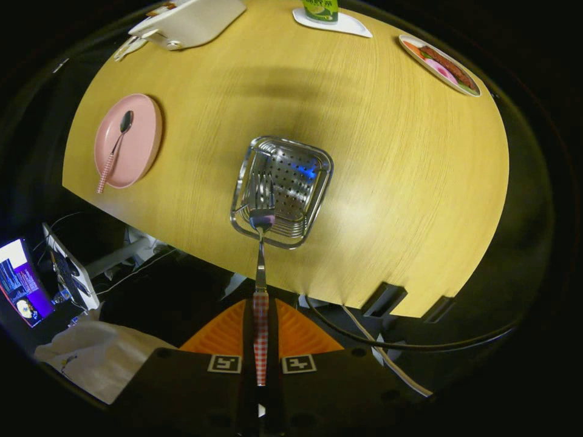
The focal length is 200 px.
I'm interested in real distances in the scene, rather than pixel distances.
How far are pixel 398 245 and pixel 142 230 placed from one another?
45.9 cm

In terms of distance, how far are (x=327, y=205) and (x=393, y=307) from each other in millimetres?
249

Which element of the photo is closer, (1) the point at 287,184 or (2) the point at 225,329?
(2) the point at 225,329

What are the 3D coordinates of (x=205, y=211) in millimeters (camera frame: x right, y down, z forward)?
(-132, -13, 288)

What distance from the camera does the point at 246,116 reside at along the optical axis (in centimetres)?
24.2

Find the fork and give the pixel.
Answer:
[260, 255]

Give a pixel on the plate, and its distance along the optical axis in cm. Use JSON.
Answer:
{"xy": [141, 142], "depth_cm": 25.5}

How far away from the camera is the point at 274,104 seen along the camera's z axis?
0.770ft

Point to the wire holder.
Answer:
(281, 191)

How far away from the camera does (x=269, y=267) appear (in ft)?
0.992

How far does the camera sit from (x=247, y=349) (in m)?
0.072

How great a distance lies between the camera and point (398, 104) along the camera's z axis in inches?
8.62

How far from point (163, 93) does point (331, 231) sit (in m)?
0.400

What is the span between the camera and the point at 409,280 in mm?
287

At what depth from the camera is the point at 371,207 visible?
262 mm

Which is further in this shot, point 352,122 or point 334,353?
point 352,122

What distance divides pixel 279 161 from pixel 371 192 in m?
0.132

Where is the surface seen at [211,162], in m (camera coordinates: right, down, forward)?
(-0.114, -0.096, 0.265)

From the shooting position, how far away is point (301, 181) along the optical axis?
0.239m

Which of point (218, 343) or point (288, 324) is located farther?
point (288, 324)
